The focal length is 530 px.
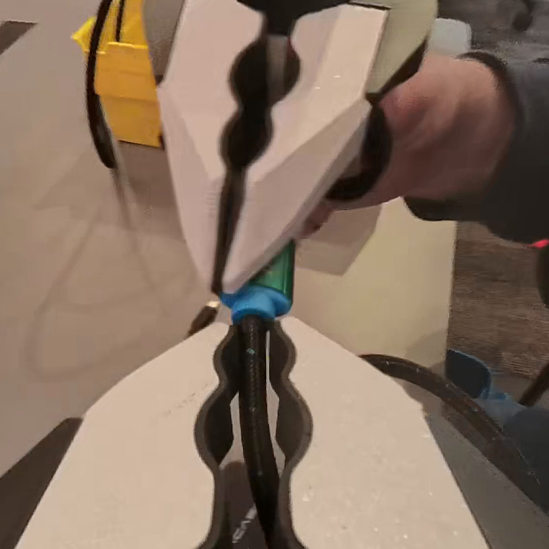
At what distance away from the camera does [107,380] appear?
364 millimetres

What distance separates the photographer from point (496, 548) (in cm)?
6.6

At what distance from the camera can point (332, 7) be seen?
0.178 metres

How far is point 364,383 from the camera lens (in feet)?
0.331

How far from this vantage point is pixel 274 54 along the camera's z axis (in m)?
0.197

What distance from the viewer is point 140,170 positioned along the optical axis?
0.543 meters

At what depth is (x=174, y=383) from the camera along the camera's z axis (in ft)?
0.325

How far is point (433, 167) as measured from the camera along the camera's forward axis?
0.290 metres

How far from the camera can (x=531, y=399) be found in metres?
1.025
